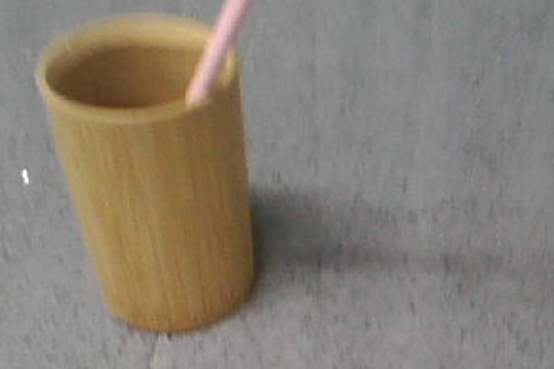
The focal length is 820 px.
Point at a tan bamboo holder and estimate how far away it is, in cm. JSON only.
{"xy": [156, 167], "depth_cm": 33.2}
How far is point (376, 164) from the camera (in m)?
0.50
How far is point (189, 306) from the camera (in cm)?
39.2
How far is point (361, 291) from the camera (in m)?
0.42
